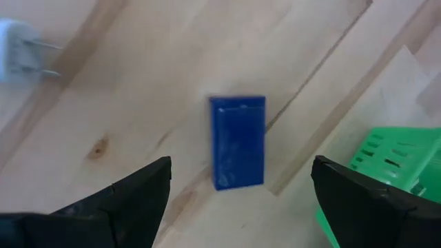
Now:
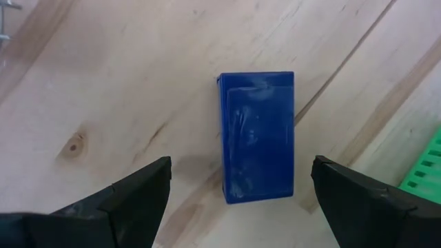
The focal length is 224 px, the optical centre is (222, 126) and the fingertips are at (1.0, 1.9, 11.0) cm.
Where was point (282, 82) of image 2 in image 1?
[257, 104]
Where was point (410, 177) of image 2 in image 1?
[352, 161]
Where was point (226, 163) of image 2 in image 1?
[215, 162]
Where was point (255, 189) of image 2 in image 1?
[236, 180]
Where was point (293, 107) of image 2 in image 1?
[264, 121]
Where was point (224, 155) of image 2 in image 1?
[215, 156]
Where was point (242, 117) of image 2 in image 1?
[228, 129]
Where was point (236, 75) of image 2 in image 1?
[223, 99]
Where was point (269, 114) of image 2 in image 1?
[247, 126]
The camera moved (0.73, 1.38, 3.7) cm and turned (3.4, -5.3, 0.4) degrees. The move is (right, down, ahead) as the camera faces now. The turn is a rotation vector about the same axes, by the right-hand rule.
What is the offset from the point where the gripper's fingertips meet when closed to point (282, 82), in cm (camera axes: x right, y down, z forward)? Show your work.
In image 1: (257, 104)
Lens distortion: small
Corrected for the turn = (257, 104) rotated by (-3.4, 5.3, -0.4) degrees = (278, 117)
Shift in y = 117 - 82 = 35 px
Pixels from centre = 117 - 126 = -9 px
Depth = (focal length * move down - pixels from centre * move ahead) / shift = (224 * 1.38 - (-9) * 3.7) / 35 = (309.12 - (-33.3)) / 35 = 342.42 / 35 = 9.8 cm
Right of the camera = (x - centre x) * depth / focal length = (282 - 222) * 9.8 / 224 = 2.6 cm
Down from the camera = (y - centre y) * depth / focal length = (82 - 126) * 9.8 / 224 = -1.9 cm
From the fingertips = (right, down, depth) - fingertips = (2.6, -1.9, 9.8) - (1.0, 1.9, 11.0) = (1.6, -3.8, -1.2) cm
Is that point where the fingertips would close? no
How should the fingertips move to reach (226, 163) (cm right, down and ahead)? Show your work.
In image 1: (215, 162)
Lens distortion: small
Corrected for the turn = (215, 162) rotated by (-3.4, 5.3, -0.4) degrees = (236, 176)
Shift in y = 176 - 163 = 13 px
Pixels from centre = 176 - 126 = 50 px
Depth = (focal length * move down - pixels from centre * move ahead) / shift = (224 * 1.38 - 50 * 3.7) / 13 = (309.12 - 185) / 13 = 124.12 / 13 = 9.5 cm
Right of the camera = (x - centre x) * depth / focal length = (226 - 222) * 9.5 / 224 = 0.2 cm
Down from the camera = (y - centre y) * depth / focal length = (163 - 126) * 9.5 / 224 = 1.6 cm
From the fingertips = (right, down, depth) - fingertips = (0.2, 1.6, 9.5) - (1.0, 1.9, 11.0) = (-0.8, -0.3, -1.5) cm
Is that point where the fingertips would close? yes
